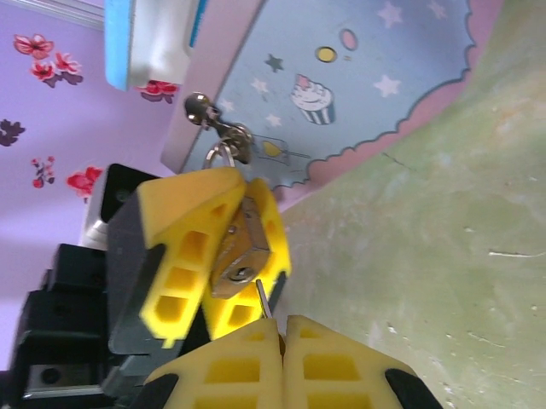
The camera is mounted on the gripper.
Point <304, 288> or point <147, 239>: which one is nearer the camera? Point <147, 239>.
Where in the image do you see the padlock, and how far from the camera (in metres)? <235, 264>, 0.11 m
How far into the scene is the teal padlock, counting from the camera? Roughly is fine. I can't see the teal padlock here.
